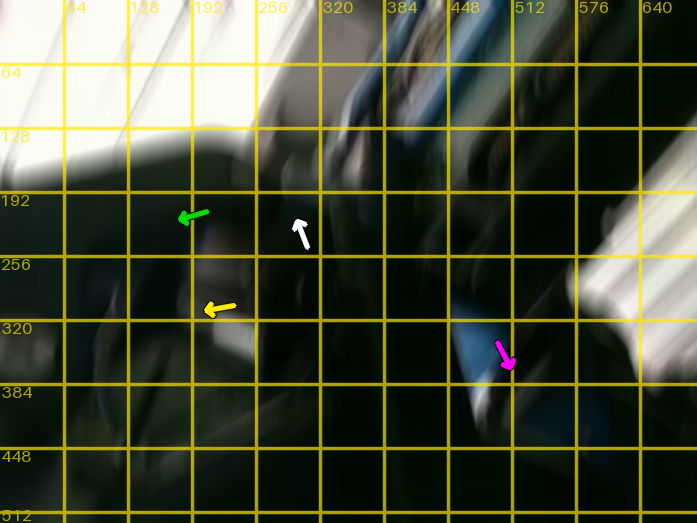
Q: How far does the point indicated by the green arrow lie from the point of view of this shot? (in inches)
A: 4.0 inches
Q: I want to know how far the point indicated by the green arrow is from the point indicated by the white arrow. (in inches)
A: 1.0 inches
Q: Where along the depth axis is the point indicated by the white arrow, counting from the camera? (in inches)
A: 4.7 inches
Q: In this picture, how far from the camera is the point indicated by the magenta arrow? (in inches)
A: 5.2 inches
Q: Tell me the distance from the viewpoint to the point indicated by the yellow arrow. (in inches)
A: 4.4 inches
